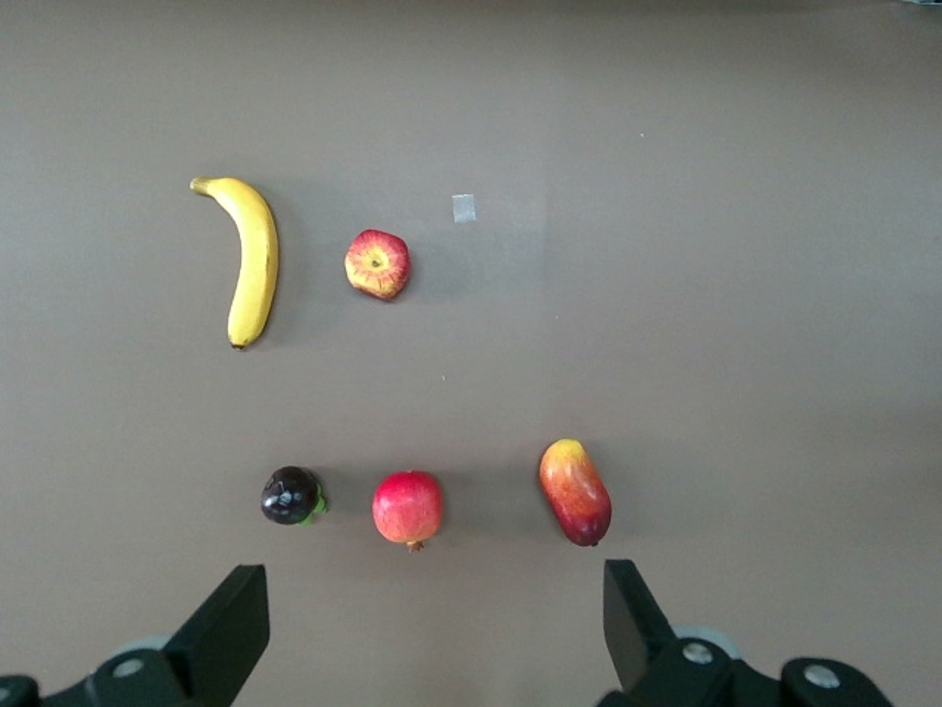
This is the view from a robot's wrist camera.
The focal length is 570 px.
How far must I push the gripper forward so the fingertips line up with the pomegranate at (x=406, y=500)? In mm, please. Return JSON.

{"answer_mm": 428}

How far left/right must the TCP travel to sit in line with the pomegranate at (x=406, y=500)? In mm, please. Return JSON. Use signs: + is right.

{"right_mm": -63}

